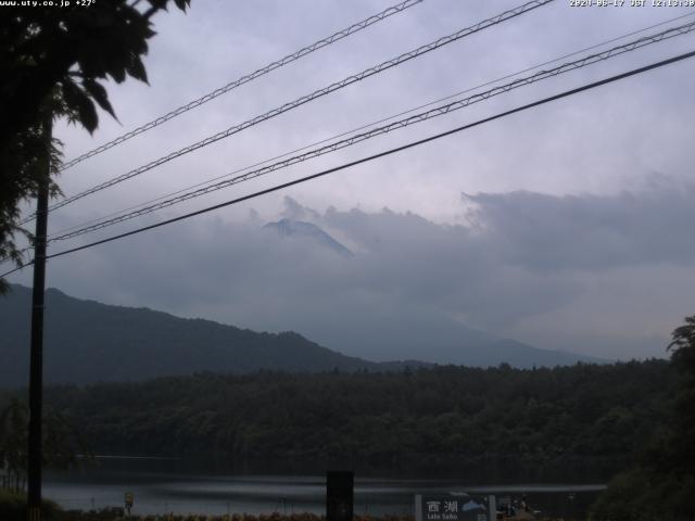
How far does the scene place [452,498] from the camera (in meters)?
18.0

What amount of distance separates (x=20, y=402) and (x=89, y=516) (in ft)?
33.5

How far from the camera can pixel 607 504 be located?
44.3 meters

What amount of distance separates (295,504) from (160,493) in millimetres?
16823

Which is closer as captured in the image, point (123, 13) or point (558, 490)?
point (123, 13)

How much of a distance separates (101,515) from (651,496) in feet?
84.0

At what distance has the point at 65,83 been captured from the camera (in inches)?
357

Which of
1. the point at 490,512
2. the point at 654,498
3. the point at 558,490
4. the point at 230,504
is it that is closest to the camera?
the point at 490,512

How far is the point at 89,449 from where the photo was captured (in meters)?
33.8

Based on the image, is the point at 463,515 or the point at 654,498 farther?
the point at 654,498

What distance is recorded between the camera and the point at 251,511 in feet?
153

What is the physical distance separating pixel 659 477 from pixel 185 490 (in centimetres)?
4288

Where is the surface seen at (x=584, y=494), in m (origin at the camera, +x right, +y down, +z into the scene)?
(15.98, 15.76, 63.25)

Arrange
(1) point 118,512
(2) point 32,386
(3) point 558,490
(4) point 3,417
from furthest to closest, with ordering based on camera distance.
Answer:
(3) point 558,490, (4) point 3,417, (1) point 118,512, (2) point 32,386

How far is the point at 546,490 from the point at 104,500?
3063 centimetres

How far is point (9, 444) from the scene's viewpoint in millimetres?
32094

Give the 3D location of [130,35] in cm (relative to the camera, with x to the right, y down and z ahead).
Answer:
(-194, -201, 840)

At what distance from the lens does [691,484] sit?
37.0 metres

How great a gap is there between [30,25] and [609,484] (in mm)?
43865

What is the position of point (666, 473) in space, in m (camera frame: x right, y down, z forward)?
(12.64, 8.46, 37.25)

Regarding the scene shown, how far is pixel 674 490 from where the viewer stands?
38.7 m

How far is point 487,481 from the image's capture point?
3140 inches

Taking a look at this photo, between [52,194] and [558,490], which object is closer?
[52,194]
